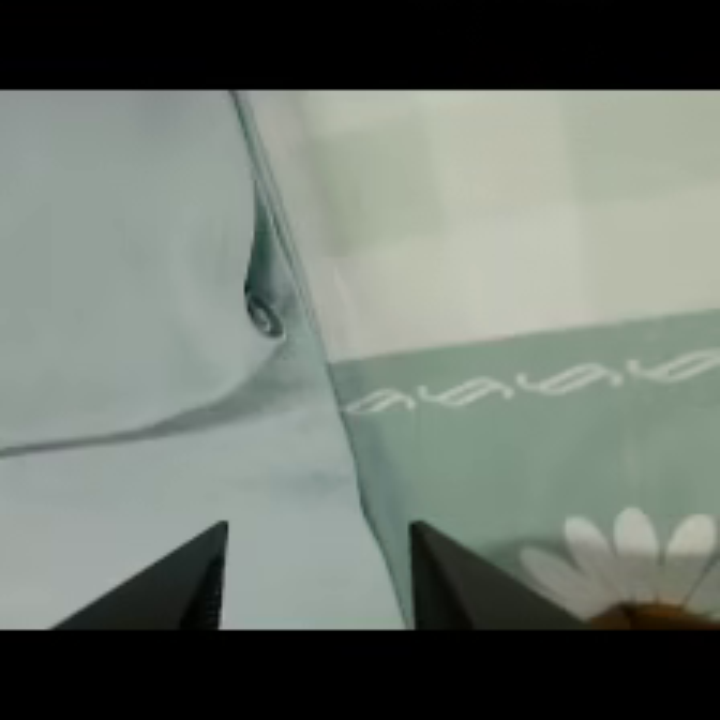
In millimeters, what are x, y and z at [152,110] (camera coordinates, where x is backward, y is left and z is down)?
(-257, 56, -101)

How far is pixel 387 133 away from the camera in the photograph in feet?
0.773

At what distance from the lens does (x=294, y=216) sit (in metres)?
0.258

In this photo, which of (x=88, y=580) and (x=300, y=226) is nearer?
(x=300, y=226)

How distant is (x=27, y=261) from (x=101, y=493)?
4.55 inches

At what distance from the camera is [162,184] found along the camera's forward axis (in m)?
0.270

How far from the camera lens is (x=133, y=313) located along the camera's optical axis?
0.303m

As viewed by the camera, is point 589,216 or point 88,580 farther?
point 88,580

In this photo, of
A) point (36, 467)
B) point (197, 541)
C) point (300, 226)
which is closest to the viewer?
point (197, 541)

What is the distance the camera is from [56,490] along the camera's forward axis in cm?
36.4

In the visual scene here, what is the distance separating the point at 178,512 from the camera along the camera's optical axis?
34.4 cm

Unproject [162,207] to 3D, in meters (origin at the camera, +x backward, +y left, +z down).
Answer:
(-0.275, 0.056, -0.072)

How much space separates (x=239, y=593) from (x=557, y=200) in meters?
0.230

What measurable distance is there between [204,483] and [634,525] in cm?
17.7

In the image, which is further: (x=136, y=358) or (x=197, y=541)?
(x=136, y=358)

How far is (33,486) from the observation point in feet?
1.202

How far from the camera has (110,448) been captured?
0.337 metres

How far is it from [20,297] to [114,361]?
48 mm

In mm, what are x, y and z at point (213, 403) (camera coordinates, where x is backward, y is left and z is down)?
(-311, 42, 1)

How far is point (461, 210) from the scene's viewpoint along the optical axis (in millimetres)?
239

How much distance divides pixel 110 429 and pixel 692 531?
0.238 m

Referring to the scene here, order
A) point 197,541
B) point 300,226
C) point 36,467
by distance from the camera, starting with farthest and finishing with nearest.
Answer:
point 36,467, point 300,226, point 197,541

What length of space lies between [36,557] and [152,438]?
0.119 meters
